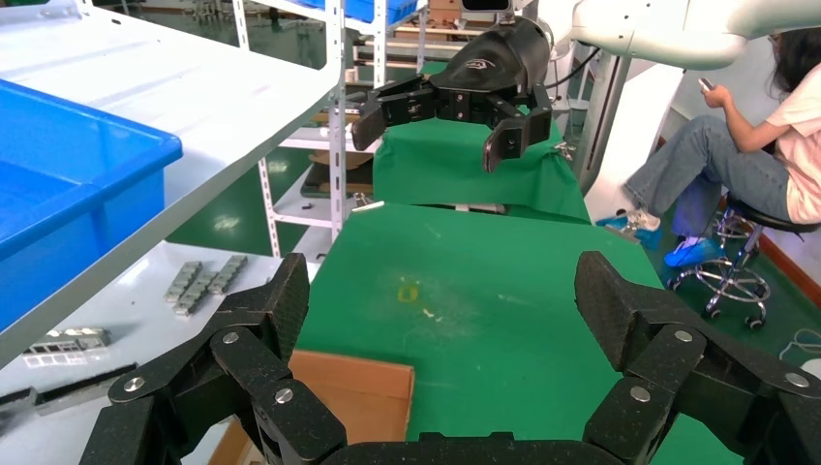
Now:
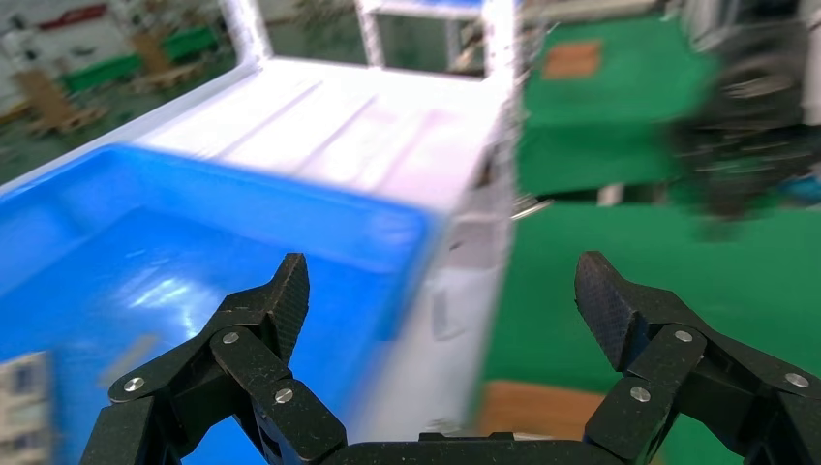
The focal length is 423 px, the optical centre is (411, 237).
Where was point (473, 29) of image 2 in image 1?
[365, 50]
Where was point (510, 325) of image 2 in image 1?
[321, 303]
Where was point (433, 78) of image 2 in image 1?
[274, 60]
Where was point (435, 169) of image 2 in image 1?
[239, 129]
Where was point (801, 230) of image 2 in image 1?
[582, 240]
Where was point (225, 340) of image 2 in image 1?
on the gripper
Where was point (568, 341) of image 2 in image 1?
[371, 319]
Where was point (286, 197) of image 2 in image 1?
[24, 108]
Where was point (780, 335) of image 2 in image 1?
[547, 319]
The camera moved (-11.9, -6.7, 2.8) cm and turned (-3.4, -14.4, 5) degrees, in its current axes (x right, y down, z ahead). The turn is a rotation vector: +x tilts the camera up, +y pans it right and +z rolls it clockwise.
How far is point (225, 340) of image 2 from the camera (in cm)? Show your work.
Same point in image 1: it moves with the camera, so can't triangulate
Estimated depth ≈ 10.6 cm
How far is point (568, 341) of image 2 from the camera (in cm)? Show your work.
Same point in image 1: (371, 319)
Lens distortion: small
Corrected for the turn = (371, 319) rotated by (3.4, 14.4, -5) degrees = (484, 292)
Parallax in x = 484 - 568 = -84 px
Pixels from centre = 484 - 411 = 73 px
Depth = (focal length · move right - pixels from centre · move ahead) / parallax = (423 · (-11.9) - 73 · 2.8) / (-84) = (-5033.7 - 204.4) / (-84) = -5238.1 / (-84) = 62.4 cm
